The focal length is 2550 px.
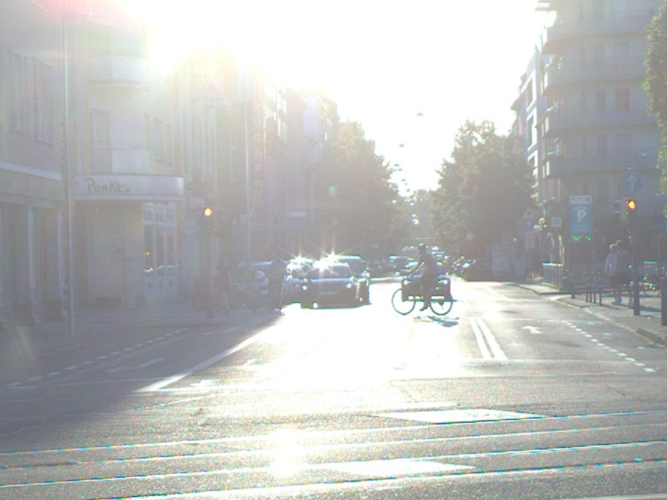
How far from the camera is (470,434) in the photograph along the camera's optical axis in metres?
21.2

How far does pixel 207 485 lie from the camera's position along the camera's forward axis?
17229mm

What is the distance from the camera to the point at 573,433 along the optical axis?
2102 centimetres

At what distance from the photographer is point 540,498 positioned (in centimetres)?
1567

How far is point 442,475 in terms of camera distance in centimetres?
1765

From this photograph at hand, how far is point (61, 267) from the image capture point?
66605mm

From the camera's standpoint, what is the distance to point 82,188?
68790mm

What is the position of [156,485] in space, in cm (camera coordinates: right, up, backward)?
(-120, -159, -1729)

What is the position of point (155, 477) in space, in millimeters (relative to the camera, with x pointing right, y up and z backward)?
(-1251, -1586, -17876)

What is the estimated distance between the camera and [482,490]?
52.7ft

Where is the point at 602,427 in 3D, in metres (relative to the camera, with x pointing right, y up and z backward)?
(2.29, -1.50, -21.66)

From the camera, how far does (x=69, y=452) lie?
2036 cm
